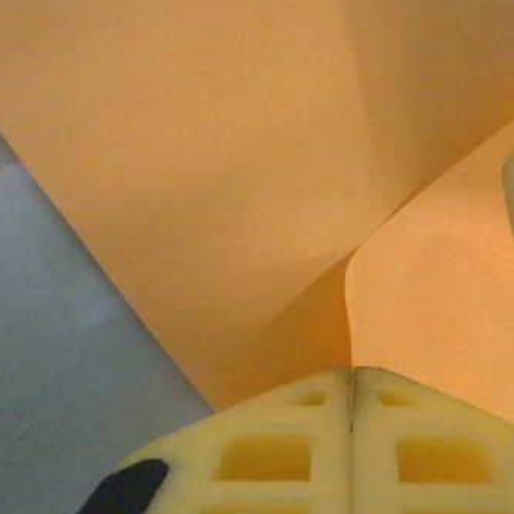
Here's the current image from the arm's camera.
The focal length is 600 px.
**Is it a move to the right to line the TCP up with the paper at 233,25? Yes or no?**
no

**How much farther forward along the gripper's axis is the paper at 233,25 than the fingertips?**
1.1 inches in the pointing direction.

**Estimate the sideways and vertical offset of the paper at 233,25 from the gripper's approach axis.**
Move 0.8 inches left and 1.8 inches up.

